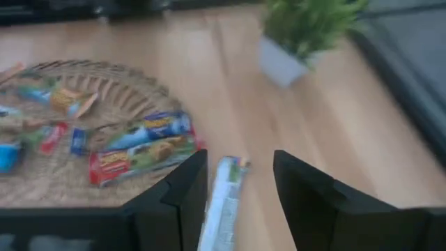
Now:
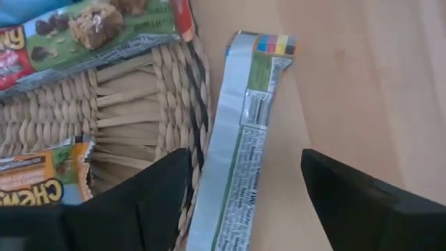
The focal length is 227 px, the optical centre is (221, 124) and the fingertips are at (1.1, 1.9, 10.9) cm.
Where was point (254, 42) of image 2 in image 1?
[230, 160]
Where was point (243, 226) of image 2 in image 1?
out of view
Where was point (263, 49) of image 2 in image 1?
[235, 163]
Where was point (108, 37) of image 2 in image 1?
[165, 156]
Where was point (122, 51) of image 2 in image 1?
[168, 163]
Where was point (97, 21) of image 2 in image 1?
[162, 149]
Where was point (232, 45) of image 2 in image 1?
[220, 161]
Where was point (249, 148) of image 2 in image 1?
[229, 210]
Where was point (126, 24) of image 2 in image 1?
[174, 150]
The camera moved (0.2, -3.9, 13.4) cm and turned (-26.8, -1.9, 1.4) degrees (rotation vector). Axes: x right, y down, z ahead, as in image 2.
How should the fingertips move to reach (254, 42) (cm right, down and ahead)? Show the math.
Match in image 1: (230, 160)
Lens distortion: small, but the point shifts too little to triangulate reliably
Depth by eye ≈ 12.1 cm
Right of the camera = (x - centre x) * depth / focal length = (254 - 221) * 12.1 / 227 = 1.8 cm
Down from the camera = (y - centre y) * depth / focal length = (42 - 124) * 12.1 / 227 = -4.4 cm
From the fingertips = (right, down, depth) - fingertips = (1.8, -4.4, 12.1) - (1.1, 1.9, 10.9) = (0.7, -6.3, 1.2) cm
Between the fingers? no
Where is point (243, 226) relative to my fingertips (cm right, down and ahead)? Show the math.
Match in image 1: out of view, so can't triangulate
Depth by eye ≈ 11.9 cm
Right of the camera = (x - centre x) * depth / focal length = (243 - 221) * 11.9 / 227 = 1.2 cm
Down from the camera = (y - centre y) * depth / focal length = (226 - 124) * 11.9 / 227 = 5.3 cm
From the fingertips = (right, down, depth) - fingertips = (1.2, 5.3, 11.9) - (1.1, 1.9, 10.9) = (0.1, 3.4, 1.0) cm
Between the fingers? no
